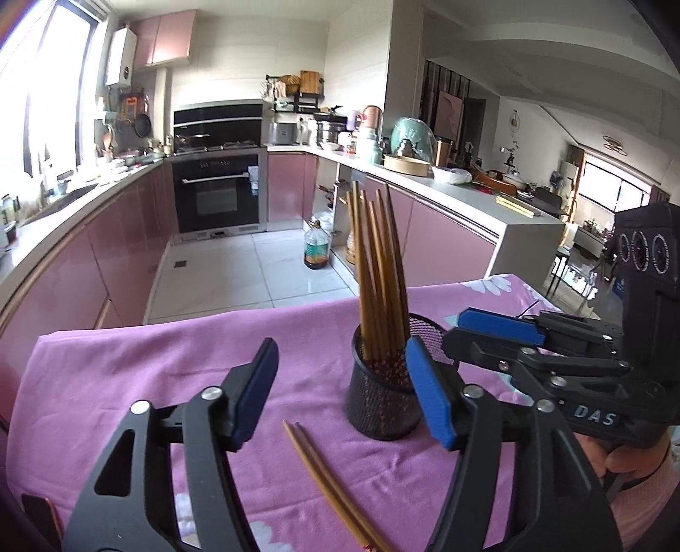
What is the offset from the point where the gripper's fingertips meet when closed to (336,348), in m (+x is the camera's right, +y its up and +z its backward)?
(-0.007, -0.055, -0.179)

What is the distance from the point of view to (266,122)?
219.5cm

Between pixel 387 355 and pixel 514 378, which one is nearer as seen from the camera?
pixel 514 378

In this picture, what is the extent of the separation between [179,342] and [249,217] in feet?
6.93

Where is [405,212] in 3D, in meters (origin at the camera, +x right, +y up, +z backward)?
(0.262, 0.258, -1.038)

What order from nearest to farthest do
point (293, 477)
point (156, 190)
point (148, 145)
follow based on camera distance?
point (293, 477) → point (156, 190) → point (148, 145)

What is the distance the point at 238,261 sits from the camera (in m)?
1.86

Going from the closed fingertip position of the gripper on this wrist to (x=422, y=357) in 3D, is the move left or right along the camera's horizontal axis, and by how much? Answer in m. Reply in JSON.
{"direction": "right", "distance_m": 0.035}

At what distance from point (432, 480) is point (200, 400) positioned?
0.22 meters

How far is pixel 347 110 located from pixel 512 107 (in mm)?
3788

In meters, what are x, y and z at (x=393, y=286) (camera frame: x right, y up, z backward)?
(0.043, -0.010, -0.215)

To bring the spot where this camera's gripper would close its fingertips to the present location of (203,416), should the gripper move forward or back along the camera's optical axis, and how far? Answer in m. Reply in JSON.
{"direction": "back", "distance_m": 0.065}

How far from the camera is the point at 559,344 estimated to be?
0.12 metres

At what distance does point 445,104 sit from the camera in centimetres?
289.4

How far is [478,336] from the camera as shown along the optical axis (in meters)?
0.12

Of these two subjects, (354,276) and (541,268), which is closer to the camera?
(541,268)

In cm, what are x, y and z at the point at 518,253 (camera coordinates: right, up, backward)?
(56.7, 6.7, -70.2)

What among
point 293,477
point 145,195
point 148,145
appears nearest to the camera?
point 293,477

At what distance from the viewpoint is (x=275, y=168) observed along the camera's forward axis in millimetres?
2051

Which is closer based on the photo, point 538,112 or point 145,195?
point 145,195

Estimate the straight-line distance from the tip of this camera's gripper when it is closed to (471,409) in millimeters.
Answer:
74

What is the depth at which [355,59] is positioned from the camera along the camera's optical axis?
162.6 centimetres

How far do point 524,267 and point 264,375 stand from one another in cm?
96.0

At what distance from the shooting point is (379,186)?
119.5 centimetres

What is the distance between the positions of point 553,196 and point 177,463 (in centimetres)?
332.7

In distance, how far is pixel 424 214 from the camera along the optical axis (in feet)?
3.08

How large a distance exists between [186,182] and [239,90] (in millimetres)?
1112
